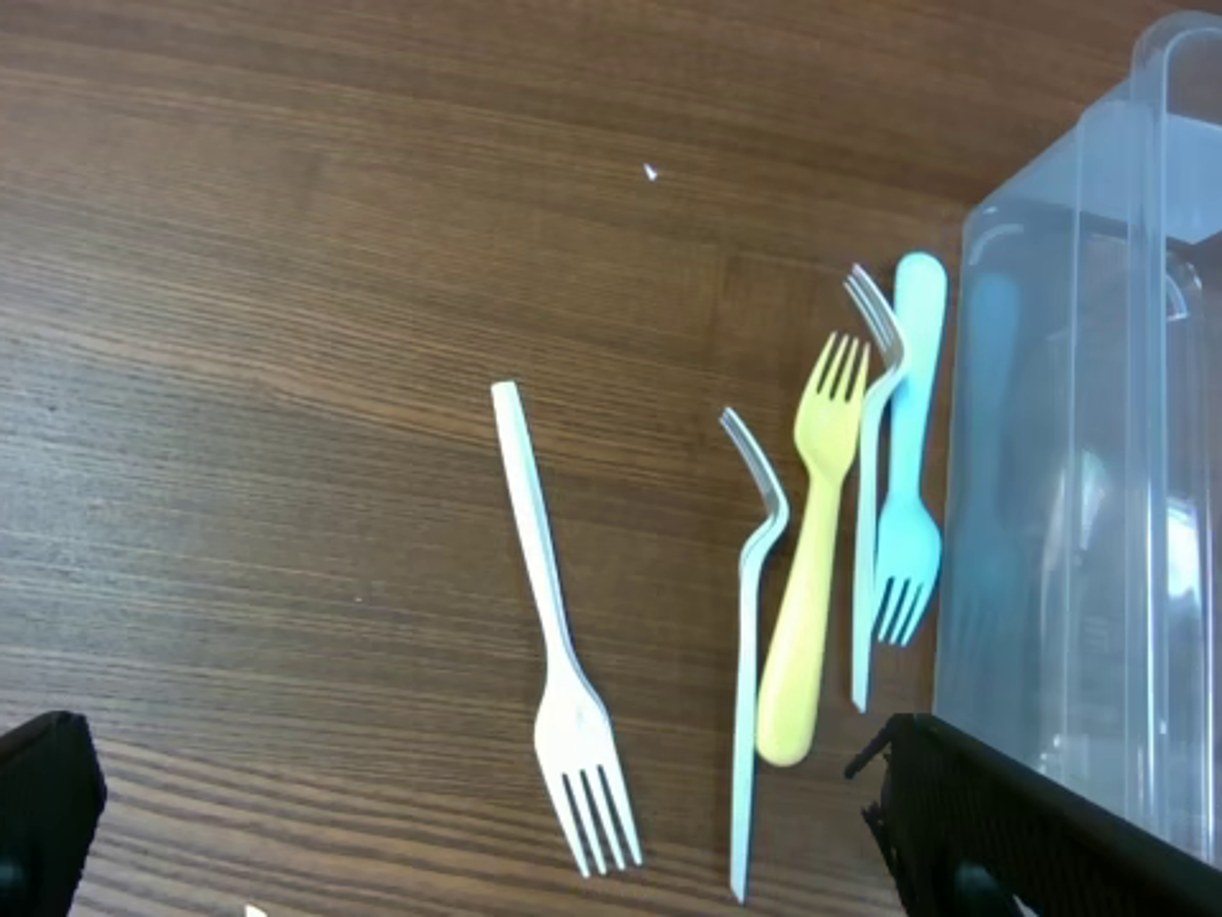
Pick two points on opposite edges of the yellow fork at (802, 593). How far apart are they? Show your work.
True size ~ 16.7 cm
Endpoints: (778, 765), (840, 334)
Size in the image = sqrt((840 - 778)**2 + (765 - 334)**2) = 435 px
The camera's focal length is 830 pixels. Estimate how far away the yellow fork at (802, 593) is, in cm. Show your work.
Distance from the camera = focal length * true size / size in the image = 830 * 16.7 / 435 = 31.9 cm
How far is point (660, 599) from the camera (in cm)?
29.7
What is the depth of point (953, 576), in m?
0.31
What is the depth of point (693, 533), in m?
0.30
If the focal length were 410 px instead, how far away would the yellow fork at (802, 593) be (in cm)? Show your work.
Distance from the camera = focal length * true size / size in the image = 410 * 16.7 / 435 = 15.7 cm
